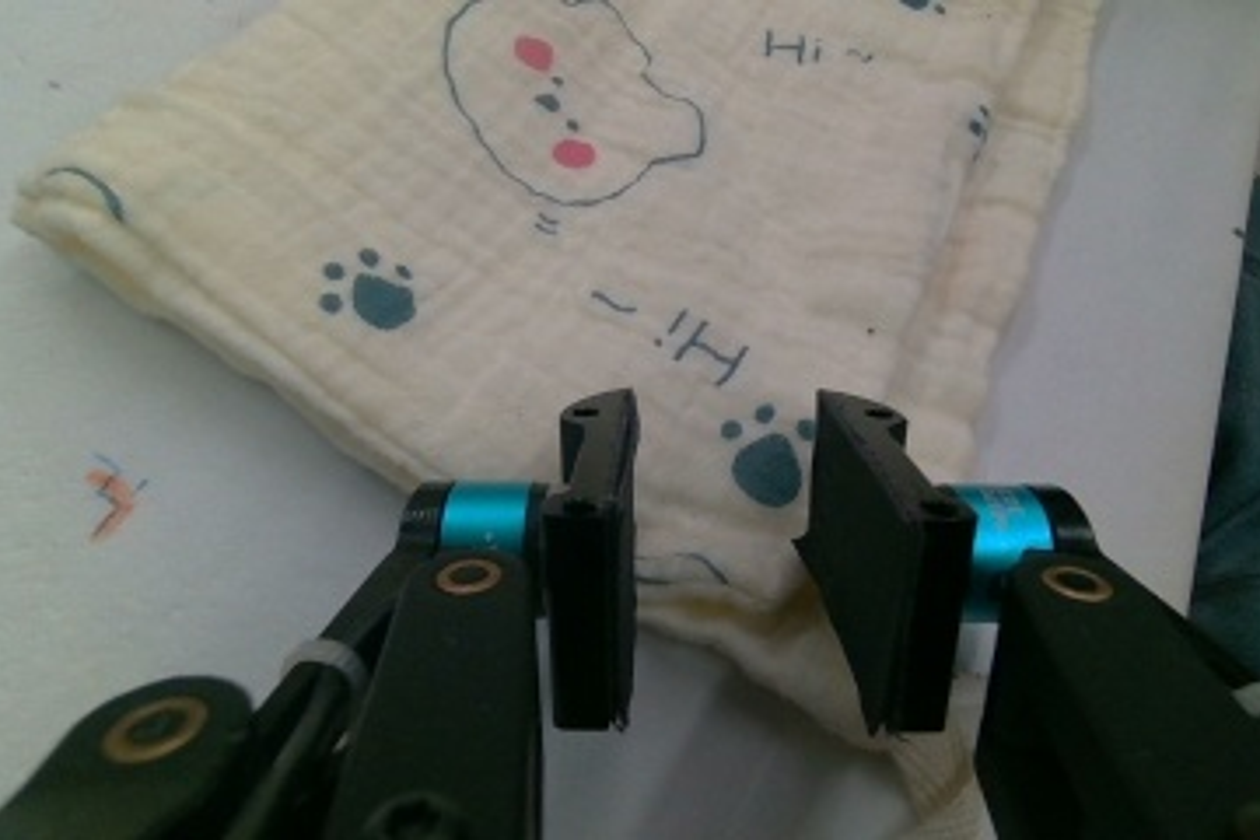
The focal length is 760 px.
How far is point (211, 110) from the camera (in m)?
0.121
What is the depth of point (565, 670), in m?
0.075
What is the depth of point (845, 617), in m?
0.086
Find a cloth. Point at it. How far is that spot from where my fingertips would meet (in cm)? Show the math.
Where the fingertips would meet: pixel (716, 470), depth ≈ 11.4 cm
Cloth: pixel (610, 229), depth ≈ 13.8 cm
Forward = object depth − fingertip depth = 13.8 − 11.4 = 2.4 cm
Right of the fingertips ≈ -1.7 cm
Down from the fingertips ≈ -4.2 cm
Distance = √(forward² + right² + down²) = √(2.4² + (-1.7)² + (-4.2)²) = 5.1 cm
